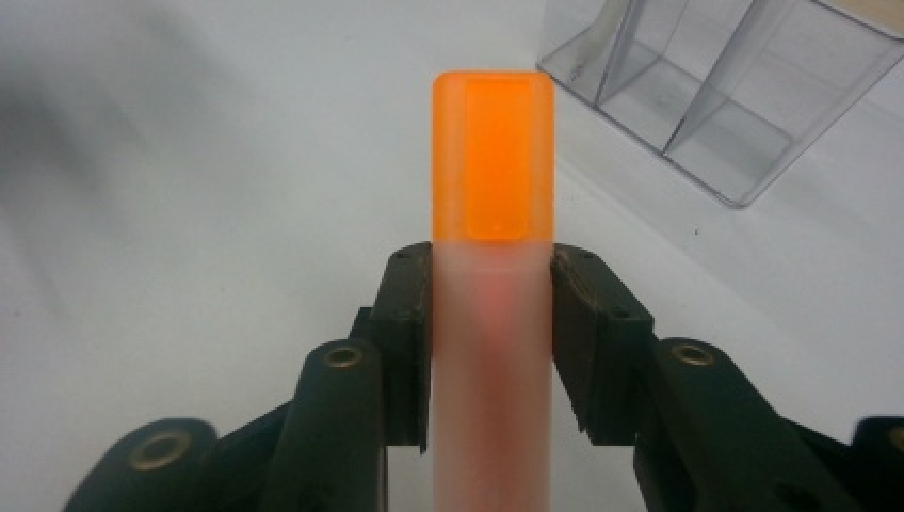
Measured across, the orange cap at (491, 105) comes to 2.2 cm.
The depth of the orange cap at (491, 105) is 8.2 cm.
